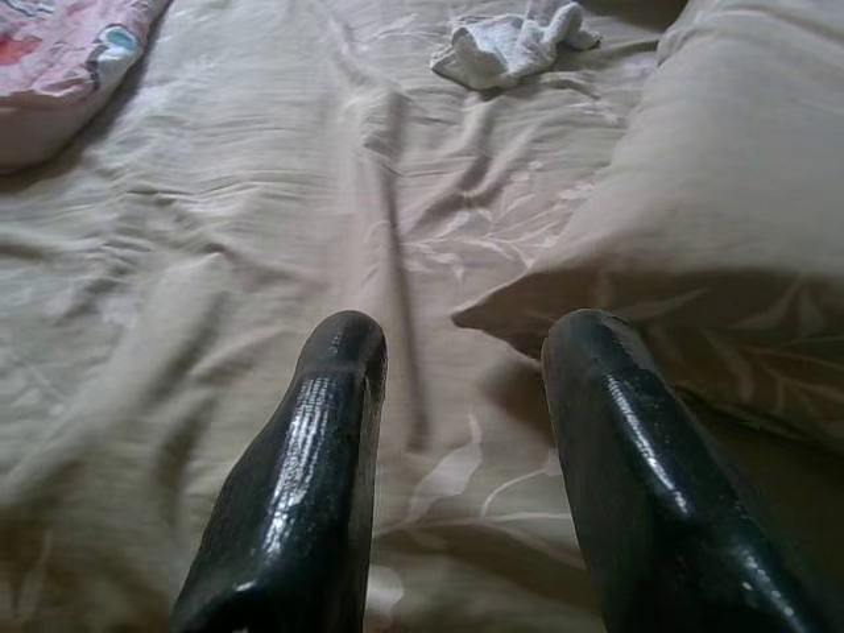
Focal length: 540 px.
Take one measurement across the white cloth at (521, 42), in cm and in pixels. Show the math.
Actual size: about 17.8 cm
Endpoints: (432, 64), (586, 28)
Apparent size = sqrt((586 - 432)^2 + (64 - 28)^2) = 158 px
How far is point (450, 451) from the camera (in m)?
0.270
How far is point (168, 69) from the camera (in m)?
0.591
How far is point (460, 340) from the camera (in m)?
0.323
